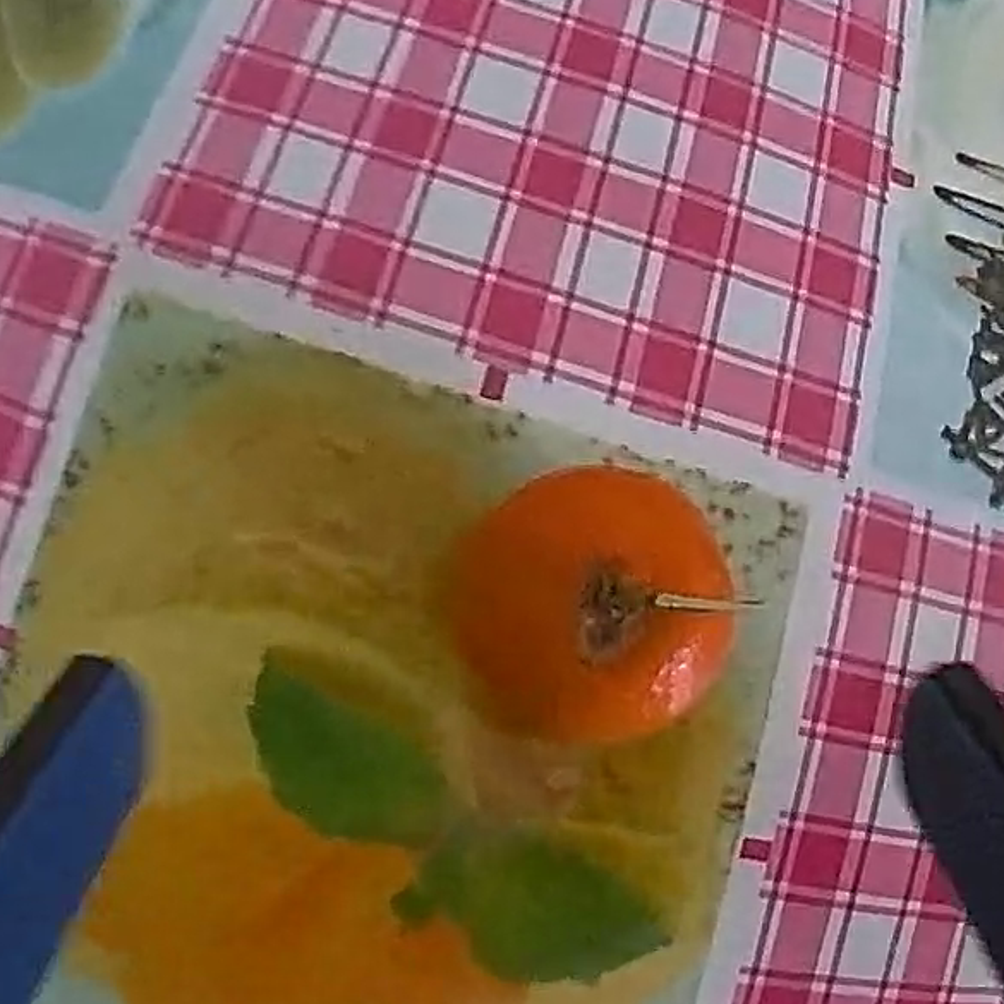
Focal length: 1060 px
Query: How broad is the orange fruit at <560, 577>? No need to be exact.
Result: Approximately 35 millimeters.
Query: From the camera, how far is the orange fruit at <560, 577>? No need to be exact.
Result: Approximately 127 millimeters.
